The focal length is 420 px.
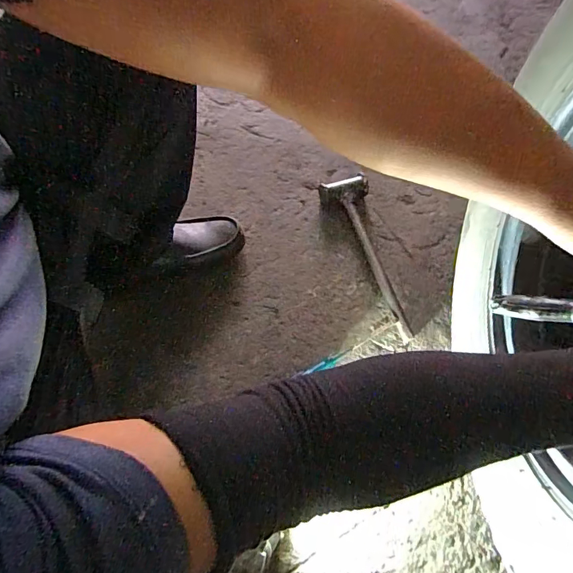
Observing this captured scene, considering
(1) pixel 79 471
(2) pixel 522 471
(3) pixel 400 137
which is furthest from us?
(2) pixel 522 471

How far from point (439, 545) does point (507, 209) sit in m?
0.56

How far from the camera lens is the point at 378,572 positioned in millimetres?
618

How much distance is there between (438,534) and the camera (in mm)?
639

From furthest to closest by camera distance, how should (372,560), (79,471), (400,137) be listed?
(372,560), (400,137), (79,471)

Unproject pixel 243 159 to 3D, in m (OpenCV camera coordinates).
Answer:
(-0.095, -0.284, 0.946)

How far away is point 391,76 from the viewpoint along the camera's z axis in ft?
0.87

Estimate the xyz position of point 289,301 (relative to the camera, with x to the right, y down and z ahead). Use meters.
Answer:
(0.006, 0.027, 0.790)

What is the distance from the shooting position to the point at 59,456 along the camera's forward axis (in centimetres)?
22.2

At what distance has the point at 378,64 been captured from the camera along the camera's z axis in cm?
26.0

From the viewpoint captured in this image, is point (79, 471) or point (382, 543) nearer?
point (79, 471)

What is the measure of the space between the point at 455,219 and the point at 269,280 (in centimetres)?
41.7

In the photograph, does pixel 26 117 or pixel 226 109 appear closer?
pixel 26 117

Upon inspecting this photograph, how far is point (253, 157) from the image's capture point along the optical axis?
949 millimetres

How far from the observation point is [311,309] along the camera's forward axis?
0.79m

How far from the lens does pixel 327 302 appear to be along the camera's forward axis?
0.79 meters

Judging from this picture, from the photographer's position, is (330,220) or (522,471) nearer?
(522,471)

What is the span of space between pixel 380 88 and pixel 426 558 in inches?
25.90

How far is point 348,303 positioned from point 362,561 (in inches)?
16.11

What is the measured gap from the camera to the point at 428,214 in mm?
879

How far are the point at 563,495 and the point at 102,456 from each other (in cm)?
39.9

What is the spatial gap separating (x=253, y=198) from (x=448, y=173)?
63.4cm

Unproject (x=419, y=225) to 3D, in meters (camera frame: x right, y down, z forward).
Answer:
(0.273, -0.125, 0.867)
